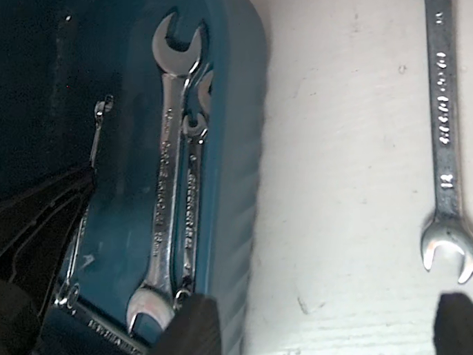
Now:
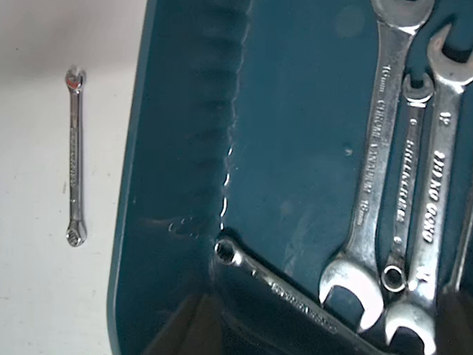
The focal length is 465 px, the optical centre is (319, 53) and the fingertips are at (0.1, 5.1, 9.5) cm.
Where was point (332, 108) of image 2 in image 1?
[131, 156]
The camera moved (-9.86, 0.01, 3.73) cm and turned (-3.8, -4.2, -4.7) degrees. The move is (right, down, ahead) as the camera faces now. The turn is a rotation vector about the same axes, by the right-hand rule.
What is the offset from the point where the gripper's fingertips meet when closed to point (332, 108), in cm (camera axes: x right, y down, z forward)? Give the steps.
Same point in image 1: (131, 156)
Lens distortion: small
Without the rotation = (131, 156) rotated by (3.8, 4.2, 4.7) degrees = (165, 108)
Shift in x = 165 - 332 = -167 px
Pixels from centre = 165 - 319 = -154 px
Depth = (focal length × move right - pixels from centre × move ahead) / shift = (465 × (-9.86) - (-154) × 3.73) / (-167) = (-4584.9 - (-574.42)) / (-167) = -4010.48 / (-167) = 24.0 cm
Right of the camera = (x - centre x) × depth / focal length = (332 - 319) × 24.0 / 465 = 0.7 cm
Down from the camera = (y - centre y) × depth / focal length = (108 - 53) × 24.0 / 465 = 2.8 cm
From the fingertips = (right, down, depth) - fingertips = (0.7, 2.8, 24.0) - (0.1, 5.1, 9.5) = (0.6, -2.3, 14.5) cm
Between the fingers? no
